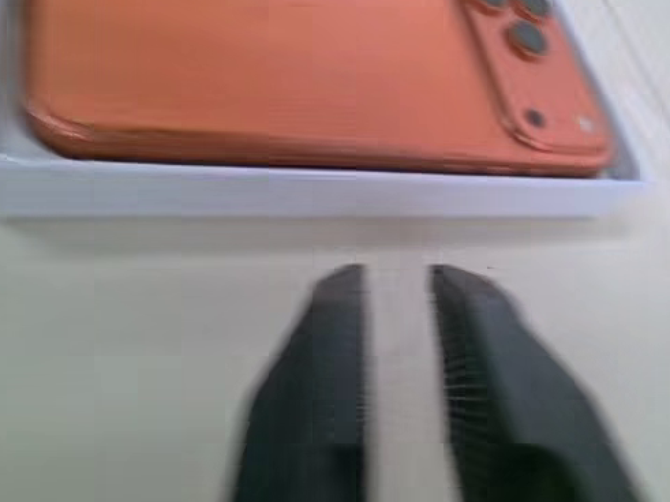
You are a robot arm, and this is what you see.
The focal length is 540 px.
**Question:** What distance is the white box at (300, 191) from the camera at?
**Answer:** about 13.4cm

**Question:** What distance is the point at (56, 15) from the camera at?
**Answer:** about 11.6cm

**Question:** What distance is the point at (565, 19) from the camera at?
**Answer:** about 20.7cm

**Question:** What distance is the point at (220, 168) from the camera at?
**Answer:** about 11.9cm

